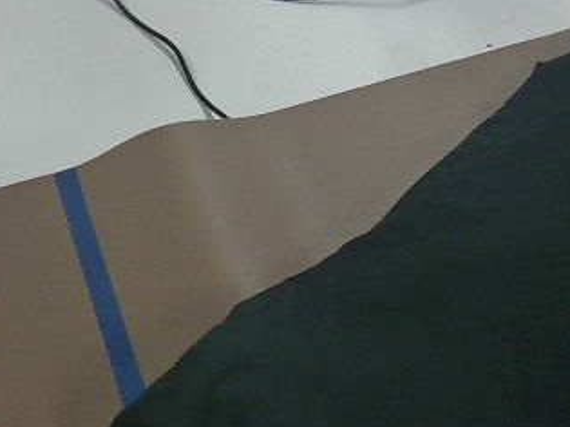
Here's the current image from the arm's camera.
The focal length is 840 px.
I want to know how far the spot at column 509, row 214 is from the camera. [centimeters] approx. 37.2 cm
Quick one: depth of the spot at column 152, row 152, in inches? approx. 15.4 in
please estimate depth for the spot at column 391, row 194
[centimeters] approx. 39.0 cm
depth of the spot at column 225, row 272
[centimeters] approx. 36.0 cm
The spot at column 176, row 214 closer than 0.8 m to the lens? yes
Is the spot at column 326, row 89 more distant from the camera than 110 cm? no
